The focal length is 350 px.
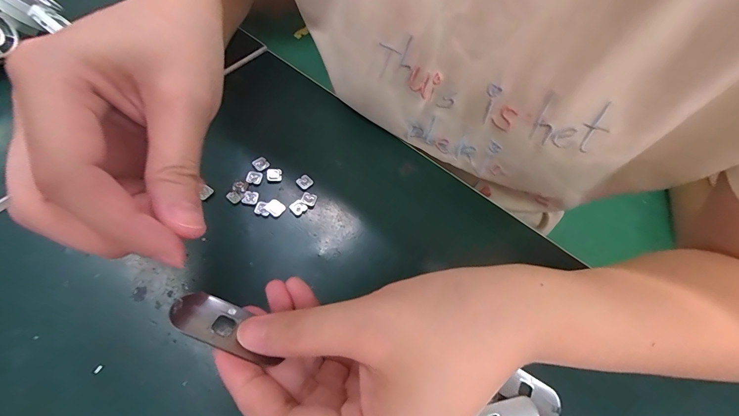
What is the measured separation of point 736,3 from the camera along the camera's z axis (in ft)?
0.45

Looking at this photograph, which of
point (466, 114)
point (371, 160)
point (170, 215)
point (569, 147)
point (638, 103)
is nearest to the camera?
point (170, 215)

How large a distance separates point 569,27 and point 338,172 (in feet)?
0.55

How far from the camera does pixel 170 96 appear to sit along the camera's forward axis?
5.20 inches

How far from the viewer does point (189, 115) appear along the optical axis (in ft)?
0.45

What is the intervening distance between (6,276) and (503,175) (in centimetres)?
34.0

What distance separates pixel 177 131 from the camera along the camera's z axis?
5.23 inches

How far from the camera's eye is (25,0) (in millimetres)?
256

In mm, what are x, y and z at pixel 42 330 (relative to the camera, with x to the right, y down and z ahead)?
(-231, 86, 244)

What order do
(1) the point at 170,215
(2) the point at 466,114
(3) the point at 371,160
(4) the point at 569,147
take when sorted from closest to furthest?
(1) the point at 170,215, (4) the point at 569,147, (2) the point at 466,114, (3) the point at 371,160

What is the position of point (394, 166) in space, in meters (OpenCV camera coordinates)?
(0.020, -0.033, 0.273)

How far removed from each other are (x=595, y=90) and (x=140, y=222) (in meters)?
0.22

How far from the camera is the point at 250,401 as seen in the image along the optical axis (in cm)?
12.6

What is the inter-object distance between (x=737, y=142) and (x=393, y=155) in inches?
7.66

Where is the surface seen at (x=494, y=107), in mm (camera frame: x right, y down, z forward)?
(80, -64, 220)

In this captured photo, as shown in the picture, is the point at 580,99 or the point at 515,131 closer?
the point at 580,99

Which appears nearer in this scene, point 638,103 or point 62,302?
point 638,103

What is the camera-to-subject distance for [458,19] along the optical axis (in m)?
0.18

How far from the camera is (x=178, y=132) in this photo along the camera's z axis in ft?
0.44

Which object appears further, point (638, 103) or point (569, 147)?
point (569, 147)

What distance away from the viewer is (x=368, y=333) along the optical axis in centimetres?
12.2

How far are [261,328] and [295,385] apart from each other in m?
0.03

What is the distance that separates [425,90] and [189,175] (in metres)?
0.16
